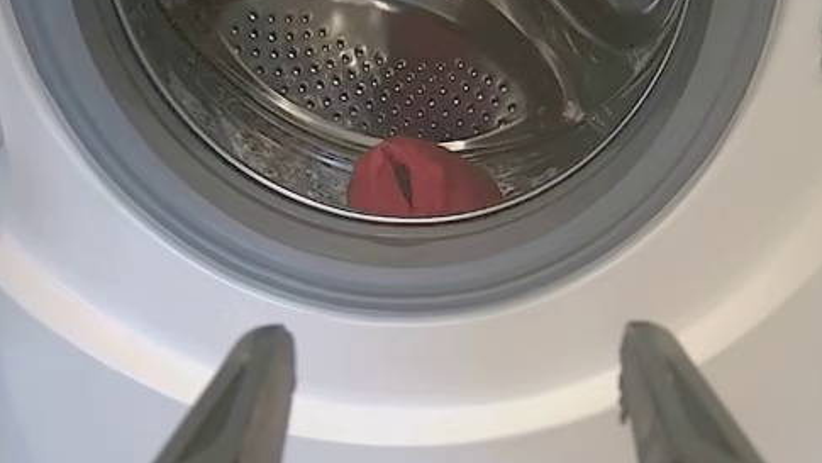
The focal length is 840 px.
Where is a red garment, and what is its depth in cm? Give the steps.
Location: (414, 178)
Edges: (353, 173), (493, 183)
Span in pixels = √((493 - 353)² + (183 - 173)²) = 140 px
Actual span ≈ 6.9 cm
Distance = focal length × actual span / span in pixels = 840 × 6.9 / 140 = 41.4 cm
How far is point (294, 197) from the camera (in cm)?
41.8
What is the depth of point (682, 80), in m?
0.376
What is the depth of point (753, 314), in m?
0.430
